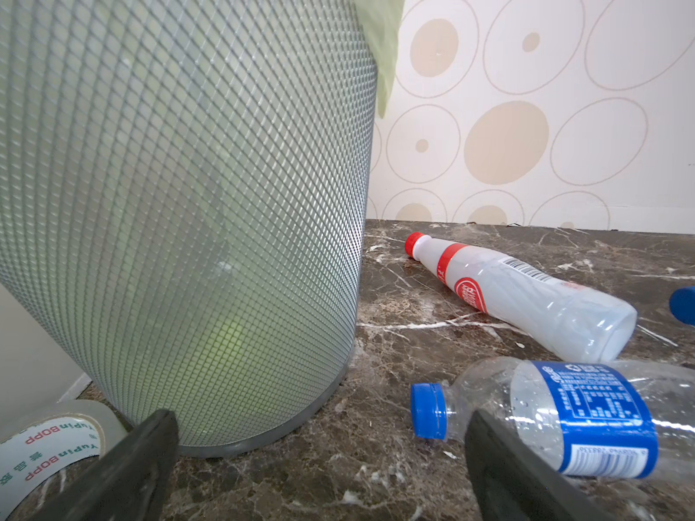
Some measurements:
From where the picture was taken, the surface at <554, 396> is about 16.9 cm away.
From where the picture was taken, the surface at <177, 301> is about 11.6 cm away.
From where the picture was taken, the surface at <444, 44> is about 38.4 cm away.
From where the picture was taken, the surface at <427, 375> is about 24.5 cm away.
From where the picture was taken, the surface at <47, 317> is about 11.3 cm away.
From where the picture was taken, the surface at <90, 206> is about 8.6 cm away.
